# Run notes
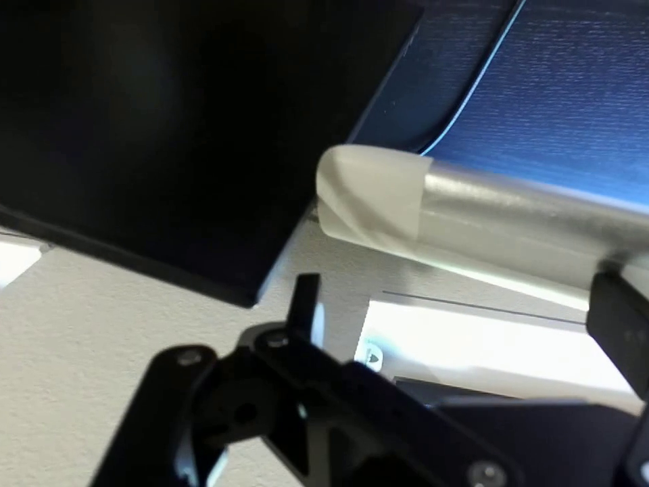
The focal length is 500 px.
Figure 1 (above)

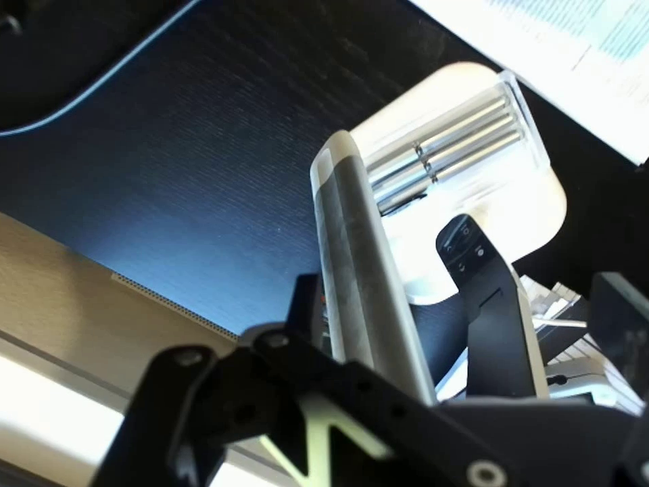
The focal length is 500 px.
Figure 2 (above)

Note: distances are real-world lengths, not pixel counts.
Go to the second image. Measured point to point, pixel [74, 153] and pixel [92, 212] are 5.5 centimeters apart.
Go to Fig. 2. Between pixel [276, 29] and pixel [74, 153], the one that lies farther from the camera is pixel [74, 153].
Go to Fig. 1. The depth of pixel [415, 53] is 48.0 centimeters.
